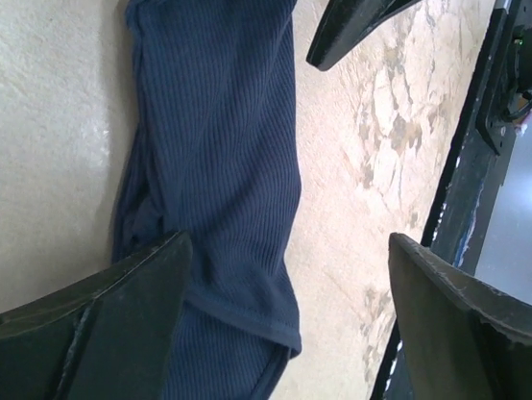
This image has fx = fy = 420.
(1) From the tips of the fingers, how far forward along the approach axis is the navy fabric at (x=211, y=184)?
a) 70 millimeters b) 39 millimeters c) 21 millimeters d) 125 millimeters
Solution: c
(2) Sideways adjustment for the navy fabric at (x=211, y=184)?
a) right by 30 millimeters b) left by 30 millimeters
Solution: b
